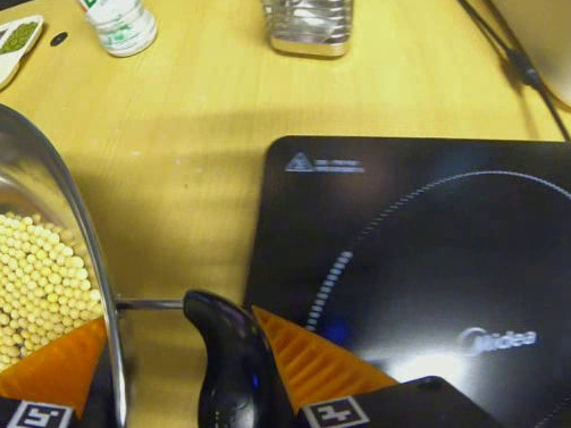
what is distance of the cooktop at (453, 271) to the camera
Answer in a sentence. From where the picture was taken, the cooktop at (453, 271) is about 18.2 cm away.
What's the range from the camera to the point at (488, 55)? Answer in a sentence. The z-distance from the camera to the point at (488, 55) is 30.3 cm.
Let me know the depth of the point at (375, 70). Answer in a sentence. The z-distance from the camera to the point at (375, 70) is 30.1 cm.
How far is the cooktop at (453, 271) to the point at (318, 368)? Answer in a sentence. The direct distance between the cooktop at (453, 271) and the point at (318, 368) works out to 11.3 cm.
Quick sanity check: the point at (318, 368) more than 20 cm out from the camera? Answer yes or no. no
